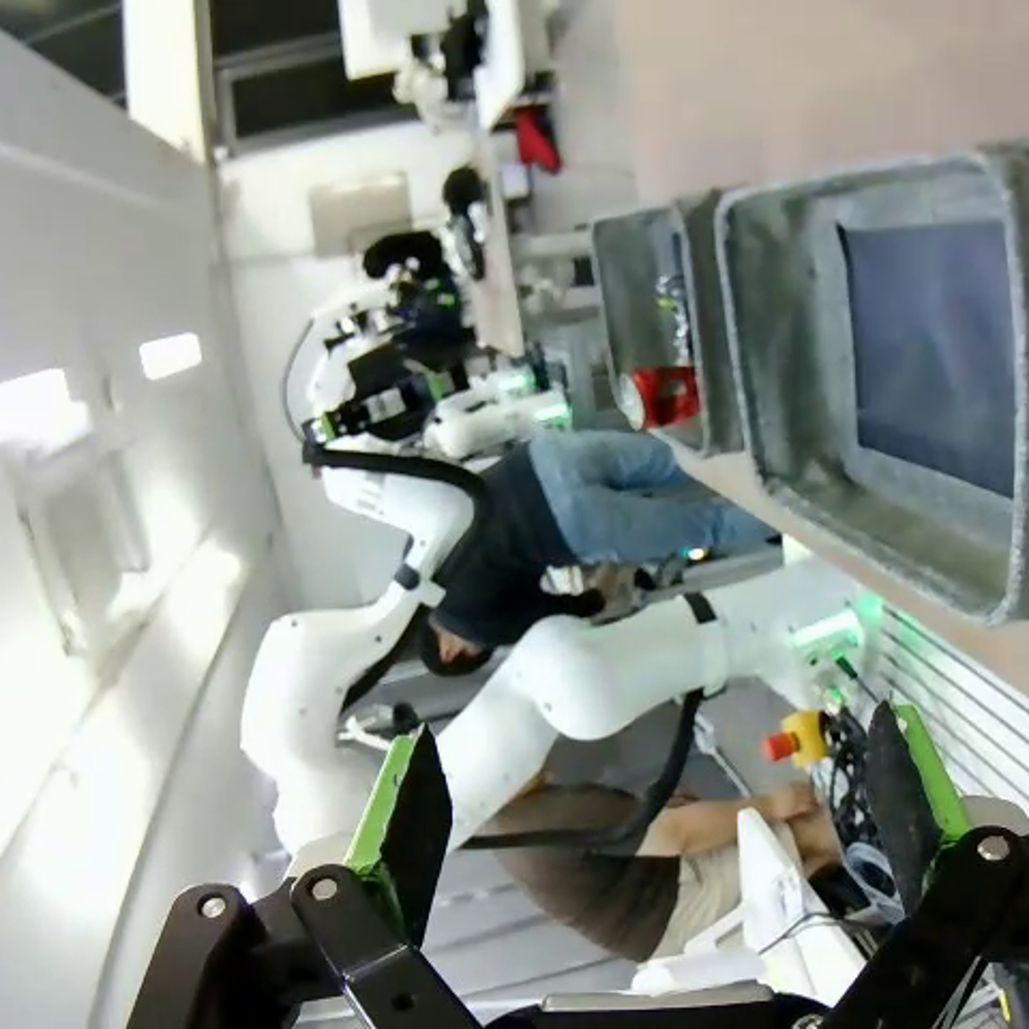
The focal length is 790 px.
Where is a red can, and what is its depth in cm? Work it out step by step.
Position in the image: (659, 395)
Edge pixels: (652, 367), (664, 426)
Span in the image = sqrt((664 - 652)^2 + (426 - 367)^2) = 60 px
Actual span: about 5.2 cm
Depth = focal length * actual span / span in the image = 790 * 5.2 / 60 = 68.5 cm
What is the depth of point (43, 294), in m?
2.423
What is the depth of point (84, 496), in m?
2.600
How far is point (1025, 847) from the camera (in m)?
0.096
